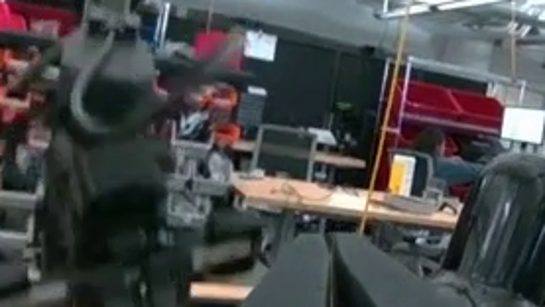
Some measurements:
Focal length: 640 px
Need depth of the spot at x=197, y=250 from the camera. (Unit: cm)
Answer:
41
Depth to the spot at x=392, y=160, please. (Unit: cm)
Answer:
313
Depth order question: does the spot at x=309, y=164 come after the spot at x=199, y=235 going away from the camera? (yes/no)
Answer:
yes
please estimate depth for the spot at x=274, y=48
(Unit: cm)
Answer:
478
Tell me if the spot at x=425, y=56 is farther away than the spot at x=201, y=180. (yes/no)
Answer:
yes
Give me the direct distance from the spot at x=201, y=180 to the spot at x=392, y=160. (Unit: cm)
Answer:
114
